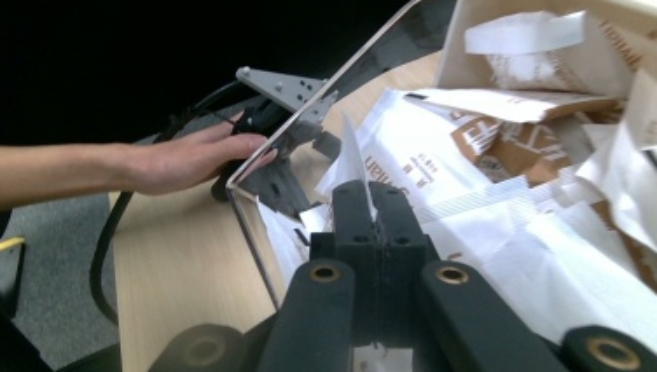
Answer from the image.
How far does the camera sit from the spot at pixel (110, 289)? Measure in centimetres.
68.2
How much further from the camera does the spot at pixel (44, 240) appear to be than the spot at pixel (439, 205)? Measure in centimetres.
124.2
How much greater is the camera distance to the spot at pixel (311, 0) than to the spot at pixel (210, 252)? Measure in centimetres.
16.0
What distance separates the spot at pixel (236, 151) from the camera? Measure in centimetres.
32.7
